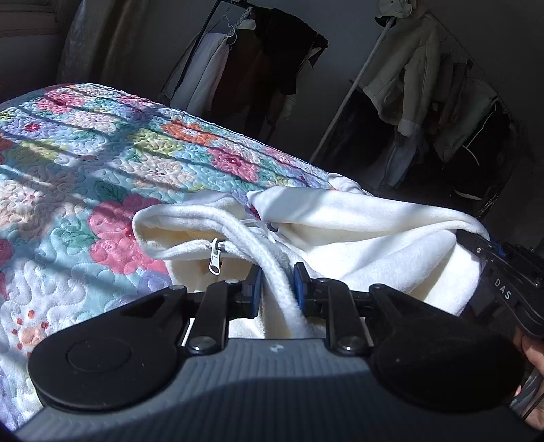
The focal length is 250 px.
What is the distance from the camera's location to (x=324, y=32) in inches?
44.70

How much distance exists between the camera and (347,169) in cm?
131.7

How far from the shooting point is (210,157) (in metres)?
0.609

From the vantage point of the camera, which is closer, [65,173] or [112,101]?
[65,173]

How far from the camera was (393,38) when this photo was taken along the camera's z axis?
0.982 meters

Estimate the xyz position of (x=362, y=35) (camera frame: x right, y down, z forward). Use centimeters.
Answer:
(50.5, -99.7, 112.9)

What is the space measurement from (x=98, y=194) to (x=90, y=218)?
5.9 cm

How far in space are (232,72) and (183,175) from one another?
74.4 cm

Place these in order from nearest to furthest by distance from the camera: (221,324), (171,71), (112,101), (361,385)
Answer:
1. (361,385)
2. (221,324)
3. (112,101)
4. (171,71)

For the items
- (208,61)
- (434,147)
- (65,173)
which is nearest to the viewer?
(65,173)

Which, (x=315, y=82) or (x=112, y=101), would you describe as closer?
(x=112, y=101)

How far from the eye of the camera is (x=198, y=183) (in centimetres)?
49.3

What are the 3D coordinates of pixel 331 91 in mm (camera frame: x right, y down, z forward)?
(299, -624, 1210)

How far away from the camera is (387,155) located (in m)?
1.324

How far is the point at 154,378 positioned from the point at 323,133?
139.1 cm

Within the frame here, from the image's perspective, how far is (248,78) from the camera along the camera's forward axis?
3.382ft

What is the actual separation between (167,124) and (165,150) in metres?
0.180

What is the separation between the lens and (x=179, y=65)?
107.3 cm

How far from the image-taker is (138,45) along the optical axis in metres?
1.013

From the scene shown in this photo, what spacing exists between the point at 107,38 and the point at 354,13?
1320 millimetres

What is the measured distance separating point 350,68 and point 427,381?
143.7 centimetres

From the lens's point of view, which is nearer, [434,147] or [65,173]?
[65,173]

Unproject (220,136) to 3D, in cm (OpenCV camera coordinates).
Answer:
(-17.5, -23.6, 77.8)
